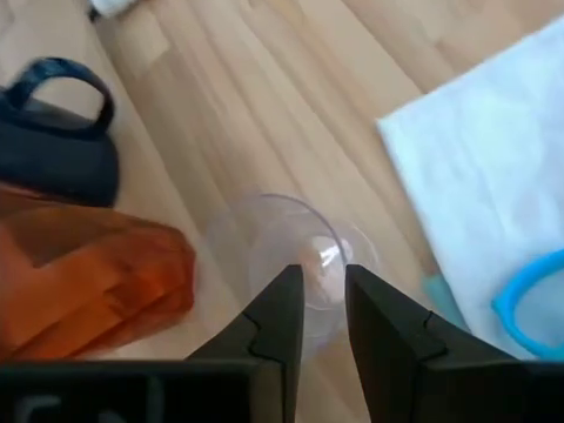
[request] Tell me which of point x=114, y=277 and point x=15, y=167 is more distant from the lens.
1: point x=114, y=277
2: point x=15, y=167
[reply] 2: point x=15, y=167
[request] Let me know the depth of point x=487, y=347.
1: 0.061 metres
2: 0.032 metres
[reply] 1: 0.061 metres
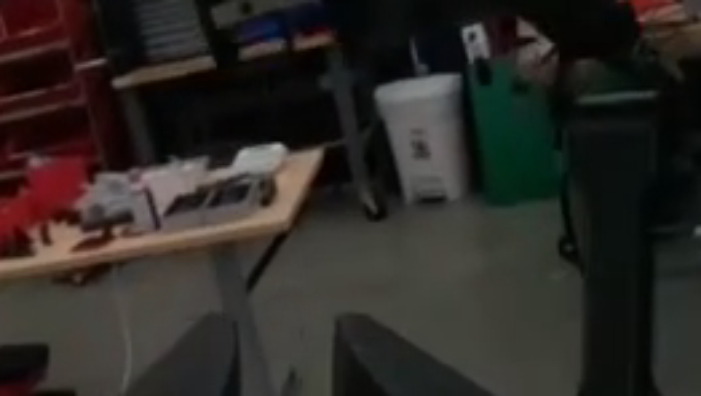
[request] Tell me which of point x=640, y=103 and point x=357, y=290 is more distant from the lens.
1: point x=357, y=290
2: point x=640, y=103
[reply] 1: point x=357, y=290
[request] Let me know the depth of point x=255, y=180.
1: 2.402 metres
2: 0.589 metres
3: 4.852 metres
4: 1.190 metres
[reply] 1: 2.402 metres
